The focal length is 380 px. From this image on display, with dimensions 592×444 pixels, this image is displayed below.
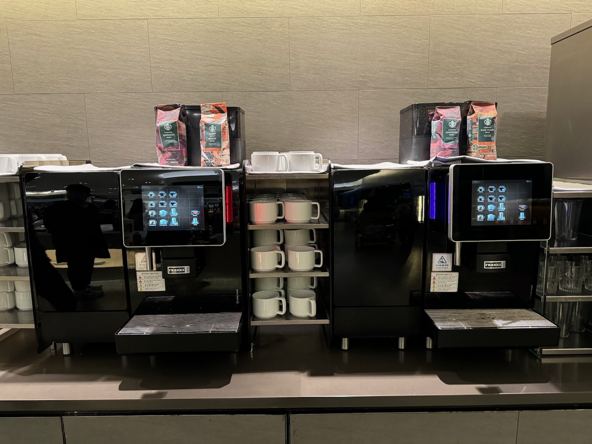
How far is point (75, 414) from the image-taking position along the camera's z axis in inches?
46.0

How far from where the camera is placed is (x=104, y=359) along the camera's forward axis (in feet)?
4.46

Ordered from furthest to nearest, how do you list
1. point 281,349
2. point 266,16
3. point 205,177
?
point 266,16 > point 281,349 > point 205,177

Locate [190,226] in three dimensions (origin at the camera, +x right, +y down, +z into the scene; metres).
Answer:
(-0.32, 0.01, 1.15)

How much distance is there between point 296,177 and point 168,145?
481 mm

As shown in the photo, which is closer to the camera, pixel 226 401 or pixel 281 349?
pixel 226 401

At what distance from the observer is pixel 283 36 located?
1.75 meters

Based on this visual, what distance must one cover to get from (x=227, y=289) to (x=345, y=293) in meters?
0.41

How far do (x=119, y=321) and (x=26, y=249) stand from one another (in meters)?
0.41

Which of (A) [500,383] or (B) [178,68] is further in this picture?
(B) [178,68]

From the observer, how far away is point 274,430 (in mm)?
1172

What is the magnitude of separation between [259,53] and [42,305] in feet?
4.47

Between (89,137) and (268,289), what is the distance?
1153 millimetres

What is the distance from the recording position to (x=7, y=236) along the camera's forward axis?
1.36 meters

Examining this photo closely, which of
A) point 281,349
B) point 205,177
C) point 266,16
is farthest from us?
point 266,16

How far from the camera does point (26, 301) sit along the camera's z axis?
1.39 meters

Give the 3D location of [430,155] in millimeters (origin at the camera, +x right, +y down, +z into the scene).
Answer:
(509, -252, 1422)

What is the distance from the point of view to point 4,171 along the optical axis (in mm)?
1348

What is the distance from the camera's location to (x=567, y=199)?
1.33 meters

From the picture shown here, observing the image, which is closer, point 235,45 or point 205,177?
point 205,177

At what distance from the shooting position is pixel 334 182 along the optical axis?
1238 millimetres

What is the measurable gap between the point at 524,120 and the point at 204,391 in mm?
1831

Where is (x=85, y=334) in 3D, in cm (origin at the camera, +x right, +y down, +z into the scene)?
(-74, 40, 133)
